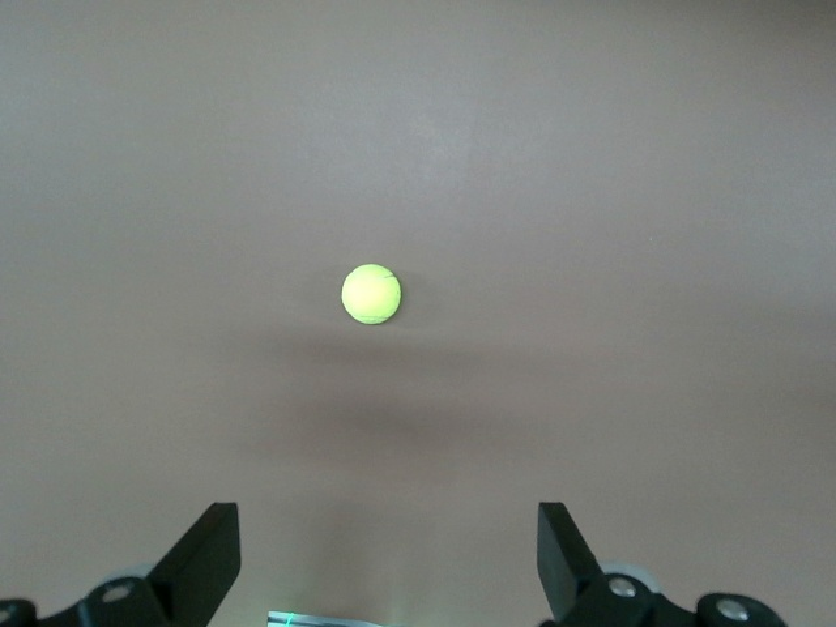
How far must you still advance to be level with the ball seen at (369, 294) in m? 0.391 metres.
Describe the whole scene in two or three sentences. A single tennis ball rests on a plain, smooth grey-brown surface. Two dark gripper fingers with metal screws reach in from the bottom left and bottom right corners. A small part of a pale, shiny object shows at the bottom edge between them.
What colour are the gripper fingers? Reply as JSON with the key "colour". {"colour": "black"}
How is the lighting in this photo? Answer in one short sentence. The lighting is soft and rather dim, with faint, blurry shadows on the surface.
